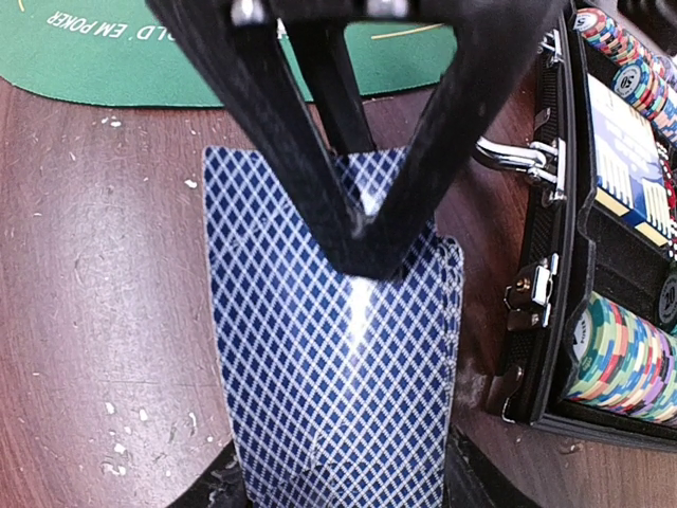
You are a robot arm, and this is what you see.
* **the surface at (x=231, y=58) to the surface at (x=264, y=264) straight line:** 0.046 meters.
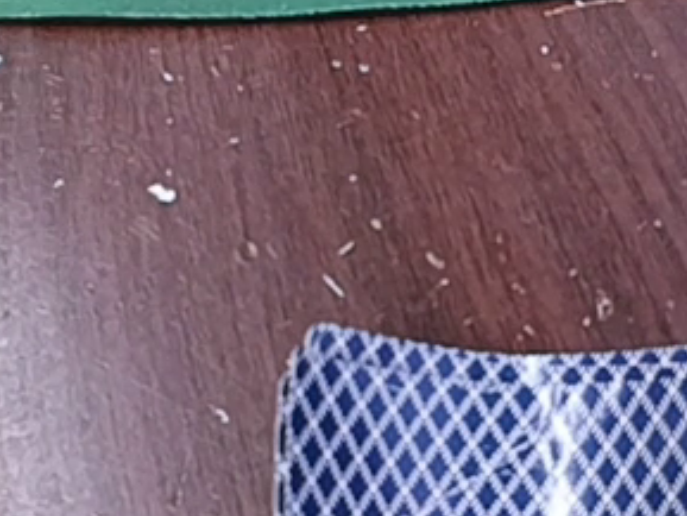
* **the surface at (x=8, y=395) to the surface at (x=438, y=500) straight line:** 0.076 meters.
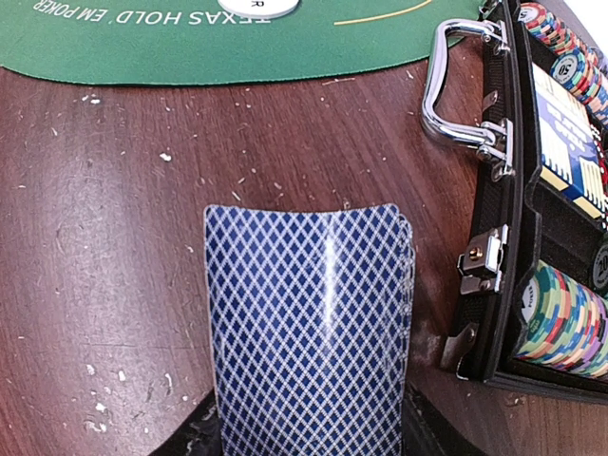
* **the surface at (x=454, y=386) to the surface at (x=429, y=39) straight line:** 0.193 meters.
